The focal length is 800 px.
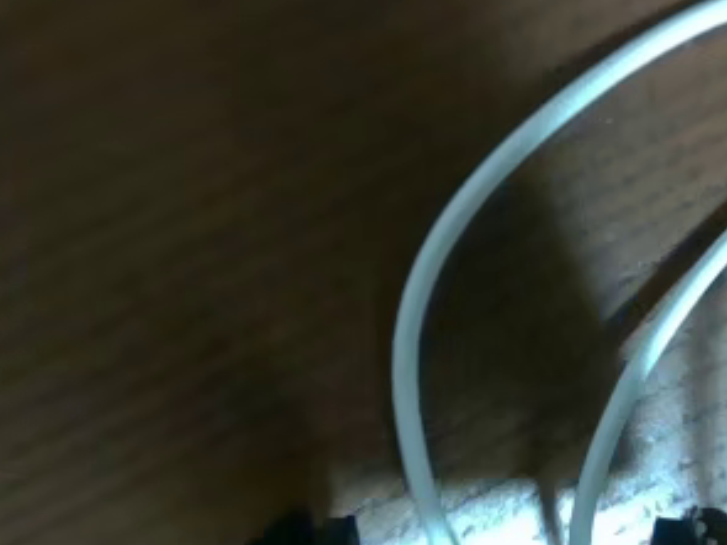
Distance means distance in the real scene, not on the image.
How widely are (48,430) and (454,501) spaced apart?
0.161ft

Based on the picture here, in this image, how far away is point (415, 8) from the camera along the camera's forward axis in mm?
90

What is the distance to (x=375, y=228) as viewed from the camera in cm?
9.5

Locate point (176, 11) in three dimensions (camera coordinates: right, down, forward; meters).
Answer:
(-0.019, -0.028, 0.090)

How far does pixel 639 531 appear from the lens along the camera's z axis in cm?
10.5

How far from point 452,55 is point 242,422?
0.164 feet

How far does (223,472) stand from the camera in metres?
0.101

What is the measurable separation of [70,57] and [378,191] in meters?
0.035

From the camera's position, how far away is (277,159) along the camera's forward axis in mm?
93

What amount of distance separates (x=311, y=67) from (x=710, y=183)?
5.0cm

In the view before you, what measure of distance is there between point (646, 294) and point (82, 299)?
6.7cm

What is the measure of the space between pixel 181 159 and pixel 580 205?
4.6cm

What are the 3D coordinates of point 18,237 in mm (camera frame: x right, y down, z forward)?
(-37, -4, 95)

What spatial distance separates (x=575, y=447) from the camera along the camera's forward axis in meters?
0.102

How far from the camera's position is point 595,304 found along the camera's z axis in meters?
0.098

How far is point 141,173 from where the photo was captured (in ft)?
0.307

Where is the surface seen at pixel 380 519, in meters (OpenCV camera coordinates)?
(0.003, 0.031, 0.103)

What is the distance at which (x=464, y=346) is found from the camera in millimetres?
99
